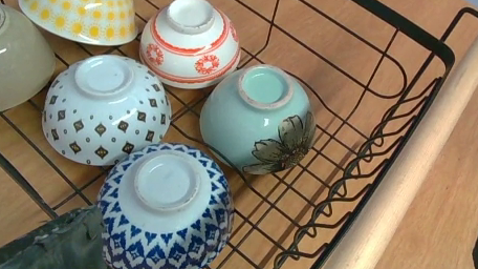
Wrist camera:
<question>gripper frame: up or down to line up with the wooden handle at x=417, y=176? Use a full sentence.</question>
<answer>To aim directly at the wooden handle at x=417, y=176, the end effector must shift, in its own frame, down.</answer>
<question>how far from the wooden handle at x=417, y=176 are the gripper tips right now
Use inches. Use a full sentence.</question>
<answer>Right now, the wooden handle at x=417, y=176 is 5.6 in from the gripper tips.</answer>
